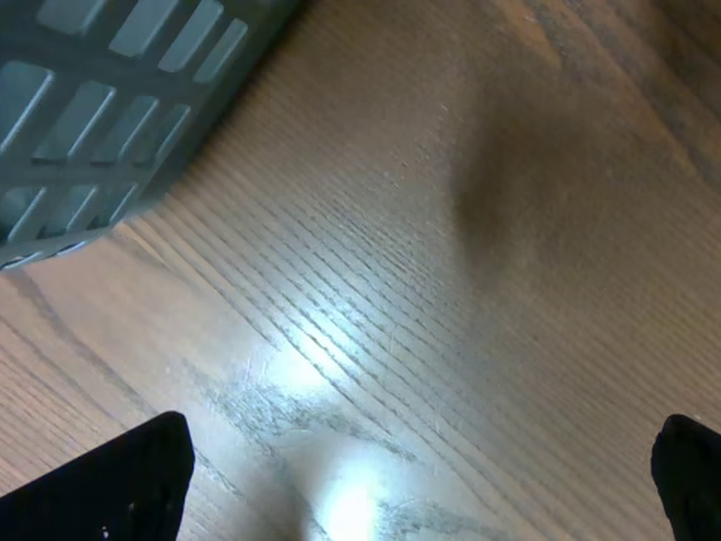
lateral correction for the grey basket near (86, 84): Left.
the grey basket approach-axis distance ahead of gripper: 6.5 cm.
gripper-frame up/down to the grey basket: Up: 6.0 cm.
